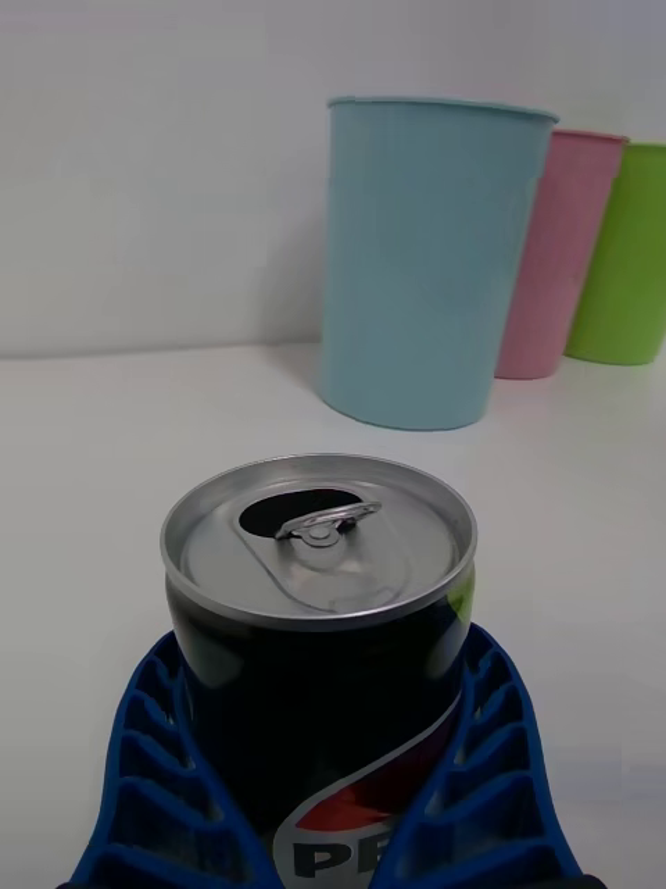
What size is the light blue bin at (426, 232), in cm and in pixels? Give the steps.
Actual span ≈ 22.0 cm
Edges: (428, 428), (444, 102)
Span in the image = √((444 - 428)² + (428 - 102)²) = 326 px
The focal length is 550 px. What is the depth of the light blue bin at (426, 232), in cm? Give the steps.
Distance = focal length · actual span / span in the image = 550 · 22.0 / 326 = 37.1 cm
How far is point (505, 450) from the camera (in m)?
0.41
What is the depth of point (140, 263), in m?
0.52
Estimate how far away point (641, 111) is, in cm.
65.0
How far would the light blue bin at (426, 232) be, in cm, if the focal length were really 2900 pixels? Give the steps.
Distance = focal length · actual span / span in the image = 2900 · 22.0 / 326 = 195.7 cm
